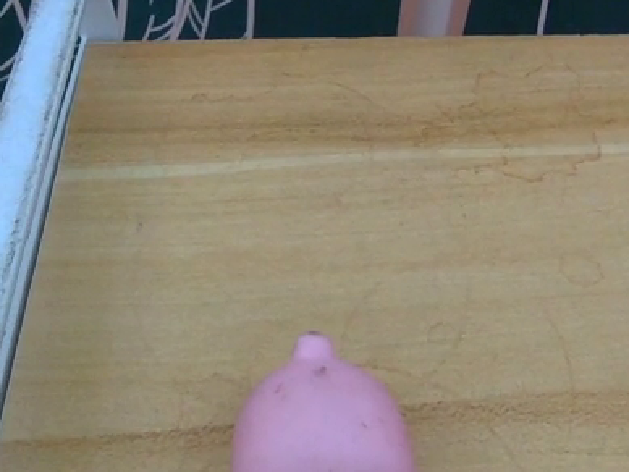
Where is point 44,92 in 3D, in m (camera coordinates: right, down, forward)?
(-0.057, -0.030, 0.141)

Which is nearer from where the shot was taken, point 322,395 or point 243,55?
point 322,395

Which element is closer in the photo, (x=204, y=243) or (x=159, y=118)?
(x=204, y=243)

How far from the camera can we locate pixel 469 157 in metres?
0.167

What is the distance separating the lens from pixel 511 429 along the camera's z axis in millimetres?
117

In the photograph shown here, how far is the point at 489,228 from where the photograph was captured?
0.495 feet

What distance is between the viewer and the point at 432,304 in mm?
136

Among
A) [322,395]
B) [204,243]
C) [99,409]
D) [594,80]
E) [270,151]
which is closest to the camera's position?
[322,395]

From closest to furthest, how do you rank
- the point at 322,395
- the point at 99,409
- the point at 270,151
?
1. the point at 322,395
2. the point at 99,409
3. the point at 270,151

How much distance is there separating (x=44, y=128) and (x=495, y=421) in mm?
107

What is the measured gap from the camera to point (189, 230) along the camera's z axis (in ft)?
0.489

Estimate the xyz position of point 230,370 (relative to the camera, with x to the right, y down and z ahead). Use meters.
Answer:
(-0.017, 0.027, 0.125)

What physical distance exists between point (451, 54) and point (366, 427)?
13.9 centimetres

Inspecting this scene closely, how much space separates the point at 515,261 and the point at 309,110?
7.0 centimetres

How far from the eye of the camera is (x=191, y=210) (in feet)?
0.503

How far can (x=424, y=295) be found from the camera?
138 mm

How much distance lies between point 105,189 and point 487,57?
117 millimetres

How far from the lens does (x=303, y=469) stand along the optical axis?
0.085 meters

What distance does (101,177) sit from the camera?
0.526ft

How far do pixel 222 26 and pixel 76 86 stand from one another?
0.261 metres

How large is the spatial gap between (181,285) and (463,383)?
63 millimetres

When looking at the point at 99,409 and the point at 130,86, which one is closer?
the point at 99,409

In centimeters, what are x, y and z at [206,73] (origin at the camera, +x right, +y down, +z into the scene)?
(-3.0, -4.6, 18.8)
